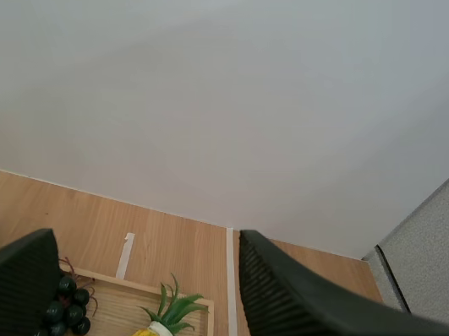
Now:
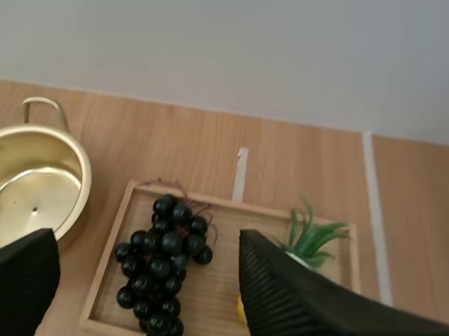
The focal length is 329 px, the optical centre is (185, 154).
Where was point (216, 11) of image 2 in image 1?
[119, 121]
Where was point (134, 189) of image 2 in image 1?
hidden
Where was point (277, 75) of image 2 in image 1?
[163, 175]
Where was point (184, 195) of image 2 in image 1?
[71, 270]
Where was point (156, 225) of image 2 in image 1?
hidden
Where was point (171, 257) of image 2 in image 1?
[50, 326]
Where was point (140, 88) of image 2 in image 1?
[46, 171]
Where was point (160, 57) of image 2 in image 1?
[68, 148]
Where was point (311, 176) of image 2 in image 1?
[184, 261]
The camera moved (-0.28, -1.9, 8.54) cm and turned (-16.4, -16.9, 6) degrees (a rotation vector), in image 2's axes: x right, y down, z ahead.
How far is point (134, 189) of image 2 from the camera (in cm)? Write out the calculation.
Same point in image 1: hidden, so can't triangulate
Depth by eye: about 38.6 cm
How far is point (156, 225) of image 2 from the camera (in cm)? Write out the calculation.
Same point in image 1: hidden, so can't triangulate
Depth by eye: about 33.6 cm
